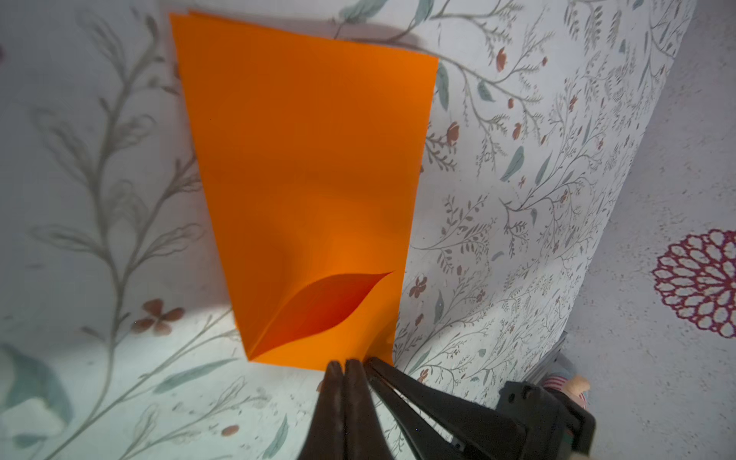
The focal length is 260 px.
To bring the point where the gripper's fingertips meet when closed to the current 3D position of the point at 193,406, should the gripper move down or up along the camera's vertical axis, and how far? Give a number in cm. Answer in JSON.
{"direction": "down", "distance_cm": 1.9}

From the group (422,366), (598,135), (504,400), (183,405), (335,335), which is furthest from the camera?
(598,135)

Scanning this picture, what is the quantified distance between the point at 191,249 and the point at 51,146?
41mm

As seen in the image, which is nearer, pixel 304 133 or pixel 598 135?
pixel 304 133

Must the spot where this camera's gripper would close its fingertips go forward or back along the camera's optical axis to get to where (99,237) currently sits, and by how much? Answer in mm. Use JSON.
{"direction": "back", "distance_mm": 20}

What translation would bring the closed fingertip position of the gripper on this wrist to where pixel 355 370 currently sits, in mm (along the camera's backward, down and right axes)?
(8, -7, 4)

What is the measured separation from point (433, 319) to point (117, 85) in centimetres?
21.4

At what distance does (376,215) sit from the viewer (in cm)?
10.8

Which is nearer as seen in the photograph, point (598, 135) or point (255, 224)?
point (255, 224)

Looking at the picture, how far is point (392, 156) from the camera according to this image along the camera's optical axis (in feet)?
0.33

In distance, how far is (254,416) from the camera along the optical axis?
0.419 ft

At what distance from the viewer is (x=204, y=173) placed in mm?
83

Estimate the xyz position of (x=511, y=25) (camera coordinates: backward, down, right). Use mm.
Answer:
(-150, -111, 97)

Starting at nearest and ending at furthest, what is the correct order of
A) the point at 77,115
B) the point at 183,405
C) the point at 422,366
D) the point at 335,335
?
1. the point at 77,115
2. the point at 183,405
3. the point at 335,335
4. the point at 422,366

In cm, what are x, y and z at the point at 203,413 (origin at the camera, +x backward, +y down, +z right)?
(-11.1, 7.5, -6.1)

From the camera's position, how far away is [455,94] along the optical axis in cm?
14.0

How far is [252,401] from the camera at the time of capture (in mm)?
124

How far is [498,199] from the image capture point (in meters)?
0.21

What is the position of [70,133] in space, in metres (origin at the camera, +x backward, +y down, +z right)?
(-0.064, -0.022, -0.069)

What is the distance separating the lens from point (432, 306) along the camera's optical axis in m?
0.20

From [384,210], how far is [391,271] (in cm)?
3.1

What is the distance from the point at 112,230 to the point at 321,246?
6.4 cm

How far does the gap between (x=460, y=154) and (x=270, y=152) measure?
12.5cm

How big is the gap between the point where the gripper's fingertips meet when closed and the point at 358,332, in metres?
0.05

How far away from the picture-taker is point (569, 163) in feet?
0.90

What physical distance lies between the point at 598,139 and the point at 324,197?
385 mm

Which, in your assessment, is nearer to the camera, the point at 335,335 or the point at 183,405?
the point at 183,405
